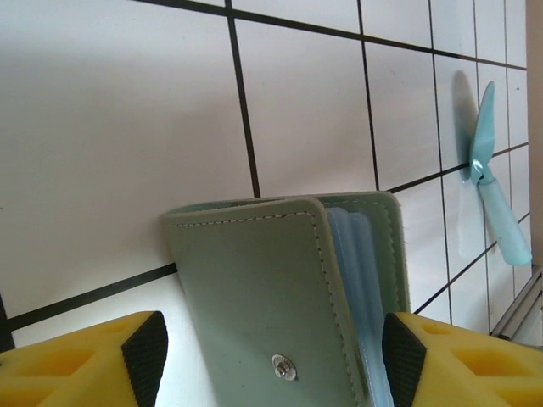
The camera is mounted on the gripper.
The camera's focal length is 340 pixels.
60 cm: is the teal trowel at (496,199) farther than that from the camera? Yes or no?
no
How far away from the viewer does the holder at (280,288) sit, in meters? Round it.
Approximately 0.09 m.
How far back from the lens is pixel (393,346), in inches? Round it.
Its depth is about 3 in.
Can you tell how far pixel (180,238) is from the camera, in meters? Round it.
Maybe 0.12 m.
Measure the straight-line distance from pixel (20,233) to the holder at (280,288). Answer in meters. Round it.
About 0.08 m, straight-line.
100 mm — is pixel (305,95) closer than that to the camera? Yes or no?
no
